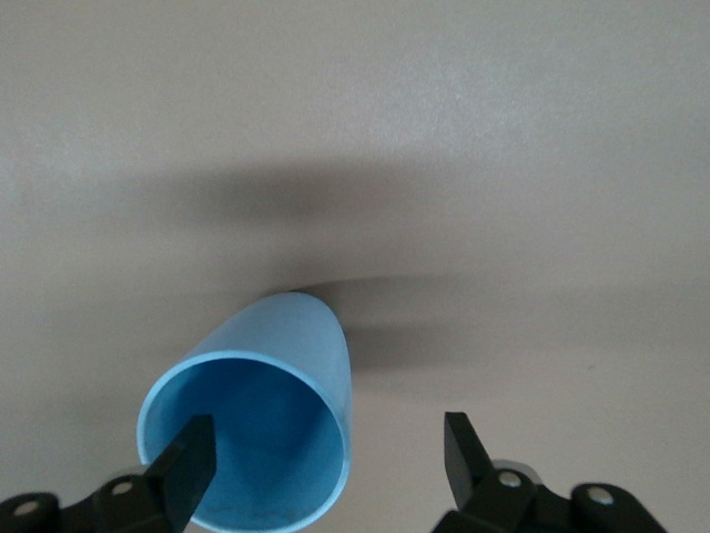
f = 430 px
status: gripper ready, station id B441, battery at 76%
Query: Let me know whether point (558, 33) is farther from the camera than 4.1 inches.
Result: yes
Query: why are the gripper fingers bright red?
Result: they aren't red, the gripper fingers are black.
Query: distance from camera to point (651, 93) (inches)? A rough figure will do.
Result: ~8 inches
Query: What's the depth of the cup @ (267, 411) in this frame (inches)? A rough figure will do.
Result: ~9 inches
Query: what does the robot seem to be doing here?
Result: it seems to be lining up its gripper to grab the cup.
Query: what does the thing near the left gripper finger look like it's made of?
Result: it looks like it's made of plastic.
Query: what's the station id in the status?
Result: the station id is B441.
Query: Is the gap between the camera and point (439, 242) smaller than 22 inches?
Result: yes
